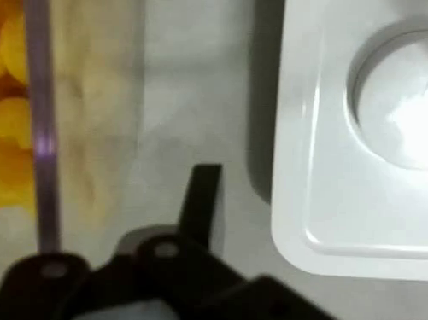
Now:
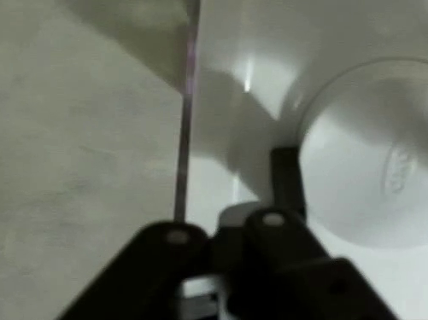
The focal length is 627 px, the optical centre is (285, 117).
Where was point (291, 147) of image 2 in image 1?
moved
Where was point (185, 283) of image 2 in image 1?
on the gripper
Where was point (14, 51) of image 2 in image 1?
out of view
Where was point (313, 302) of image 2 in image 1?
on the gripper
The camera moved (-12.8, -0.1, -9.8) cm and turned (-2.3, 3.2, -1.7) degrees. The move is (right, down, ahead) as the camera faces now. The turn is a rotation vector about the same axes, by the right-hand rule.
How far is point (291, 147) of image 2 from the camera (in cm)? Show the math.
Same point in image 1: it moved, so can't triangulate
Depth by eye ≈ 16.2 cm
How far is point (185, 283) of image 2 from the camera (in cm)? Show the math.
Same point in image 1: it moves with the camera, so can't triangulate
Depth by eye ≈ 10.8 cm
